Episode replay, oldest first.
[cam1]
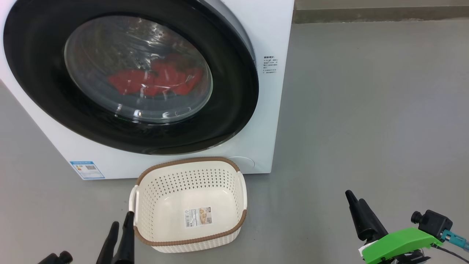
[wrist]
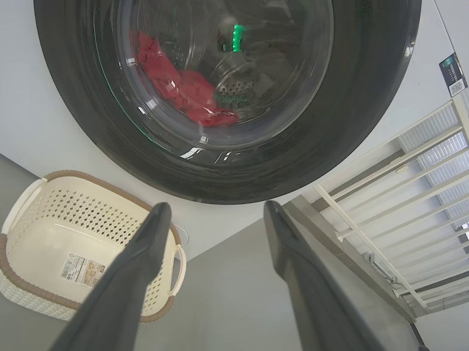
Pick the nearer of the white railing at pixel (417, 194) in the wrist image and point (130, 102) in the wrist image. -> point (130, 102) in the wrist image
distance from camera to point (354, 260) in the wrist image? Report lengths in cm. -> 172.5
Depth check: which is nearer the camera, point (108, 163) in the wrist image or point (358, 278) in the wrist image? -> point (108, 163) in the wrist image
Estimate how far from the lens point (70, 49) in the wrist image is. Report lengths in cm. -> 36.2
